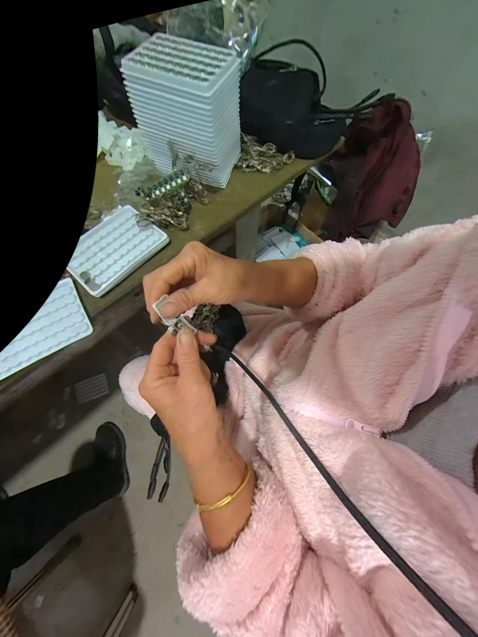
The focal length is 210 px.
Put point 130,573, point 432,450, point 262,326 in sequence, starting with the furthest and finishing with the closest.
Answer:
point 130,573 → point 262,326 → point 432,450

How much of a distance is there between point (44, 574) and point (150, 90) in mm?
1230

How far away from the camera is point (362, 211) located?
817 millimetres

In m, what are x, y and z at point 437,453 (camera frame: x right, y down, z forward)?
(0.133, 0.090, 0.138)

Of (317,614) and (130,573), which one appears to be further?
(130,573)

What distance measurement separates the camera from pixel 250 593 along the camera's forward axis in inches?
6.45

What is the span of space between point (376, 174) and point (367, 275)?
2.364 ft

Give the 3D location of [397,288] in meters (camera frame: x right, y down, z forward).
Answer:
(0.152, -0.029, 0.198)

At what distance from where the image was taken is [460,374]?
13.9 cm

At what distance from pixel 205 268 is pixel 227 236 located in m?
0.320

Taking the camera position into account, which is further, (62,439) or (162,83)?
(62,439)

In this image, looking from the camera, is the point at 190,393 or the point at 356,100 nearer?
the point at 190,393

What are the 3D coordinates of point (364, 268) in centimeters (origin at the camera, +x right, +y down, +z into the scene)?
(16.6, -6.5, 27.2)

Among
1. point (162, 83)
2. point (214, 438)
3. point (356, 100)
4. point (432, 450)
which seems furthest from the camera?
point (356, 100)

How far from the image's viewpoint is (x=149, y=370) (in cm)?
20.1

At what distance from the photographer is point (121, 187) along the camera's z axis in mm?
360

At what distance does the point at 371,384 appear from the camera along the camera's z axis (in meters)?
0.186

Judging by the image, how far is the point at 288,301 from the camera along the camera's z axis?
0.282 metres

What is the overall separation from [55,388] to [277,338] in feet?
3.299

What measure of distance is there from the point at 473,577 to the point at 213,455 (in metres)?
0.159

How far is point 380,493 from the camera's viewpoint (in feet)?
0.431

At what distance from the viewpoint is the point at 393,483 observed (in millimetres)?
135

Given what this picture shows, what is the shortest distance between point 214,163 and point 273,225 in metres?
0.619
